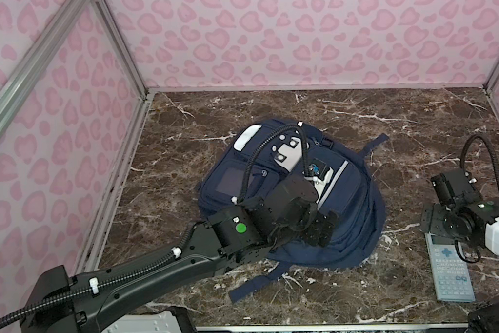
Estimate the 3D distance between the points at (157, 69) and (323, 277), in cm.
82.9
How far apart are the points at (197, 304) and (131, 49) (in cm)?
77.6
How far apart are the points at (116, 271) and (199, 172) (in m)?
0.585
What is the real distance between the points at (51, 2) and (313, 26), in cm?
66.2
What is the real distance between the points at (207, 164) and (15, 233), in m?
0.450
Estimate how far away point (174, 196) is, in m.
0.982
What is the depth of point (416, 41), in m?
1.134
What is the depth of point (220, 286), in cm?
83.6
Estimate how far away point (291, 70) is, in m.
1.214
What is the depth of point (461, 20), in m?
1.081
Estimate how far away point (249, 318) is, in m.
0.790
